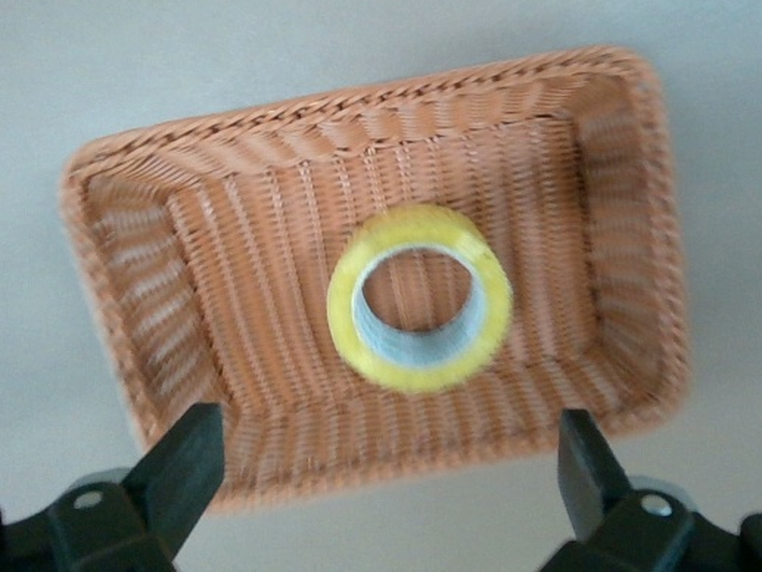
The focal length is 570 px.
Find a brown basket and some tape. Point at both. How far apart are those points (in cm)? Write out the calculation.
Brown basket: pixel (212, 224), depth: about 37.9 cm
Tape: pixel (410, 361), depth: about 36.6 cm
Gap in the image plane: about 15.8 cm
Depth gap = 37.9 - 36.6 = 1.3 cm
Straight-line distance = sqrt(gap in the image plane^2 + depth gap^2) = sqrt(15.8^2 + 1.3^2) = 15.9 cm
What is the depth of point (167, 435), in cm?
13.1
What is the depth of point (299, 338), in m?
0.401
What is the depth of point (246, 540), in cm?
43.7
